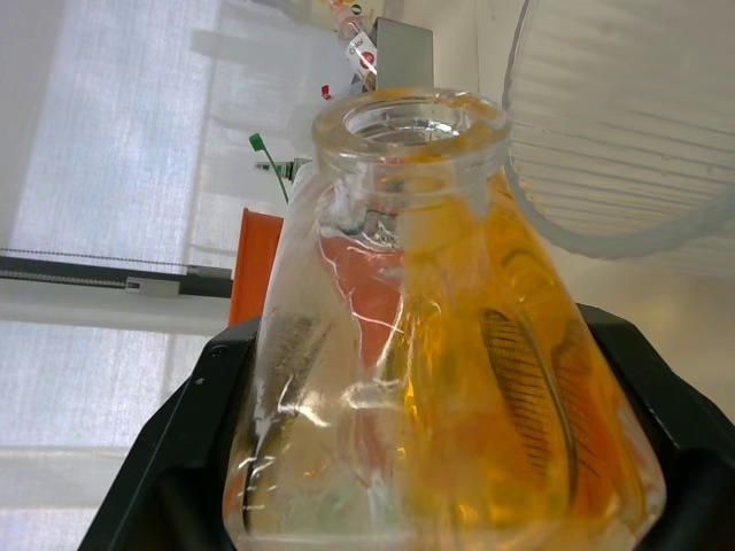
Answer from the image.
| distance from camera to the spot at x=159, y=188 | 31.0 inches |
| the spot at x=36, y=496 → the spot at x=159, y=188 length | 19.9 inches |
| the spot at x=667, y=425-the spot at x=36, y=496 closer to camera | the spot at x=667, y=425 |
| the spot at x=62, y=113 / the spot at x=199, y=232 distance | 12.4 inches |
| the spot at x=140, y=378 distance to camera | 27.9 inches |
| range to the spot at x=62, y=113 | 30.5 inches |
